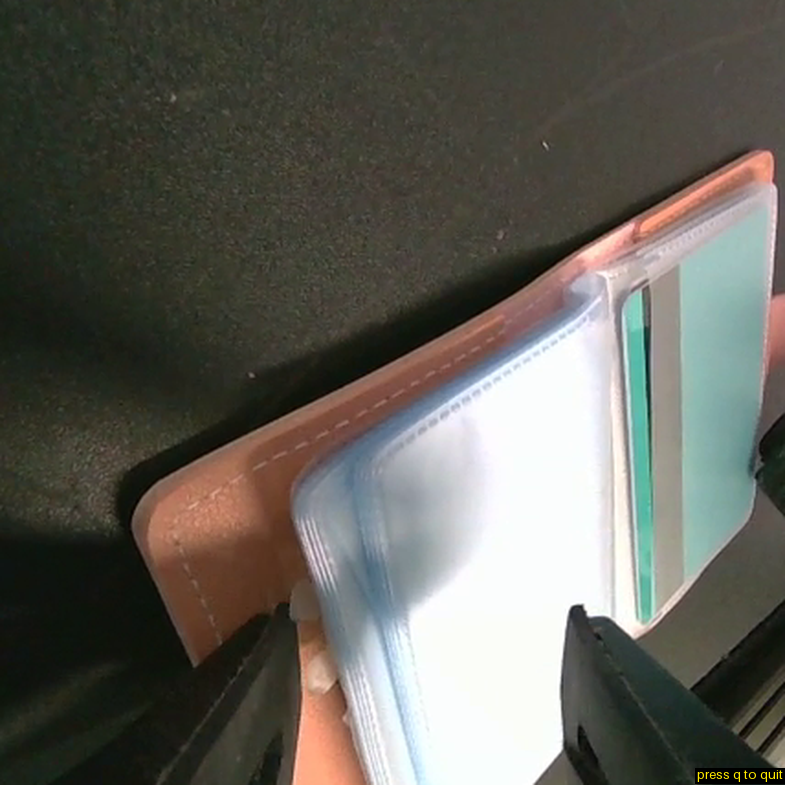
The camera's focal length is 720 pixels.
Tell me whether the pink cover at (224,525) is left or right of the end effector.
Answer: Confirmed: left.
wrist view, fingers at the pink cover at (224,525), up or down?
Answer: I'd say up.
